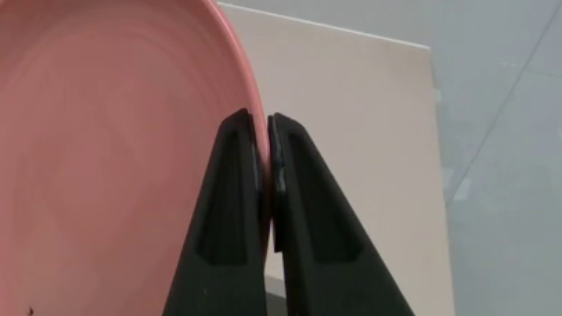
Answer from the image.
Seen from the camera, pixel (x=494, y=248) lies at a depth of 115.7 cm.
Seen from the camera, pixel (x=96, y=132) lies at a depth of 16.5 cm.
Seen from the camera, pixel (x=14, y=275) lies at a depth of 17.1 cm.
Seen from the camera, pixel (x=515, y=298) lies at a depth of 124.5 cm.
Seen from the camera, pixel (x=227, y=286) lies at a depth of 7.5 cm.
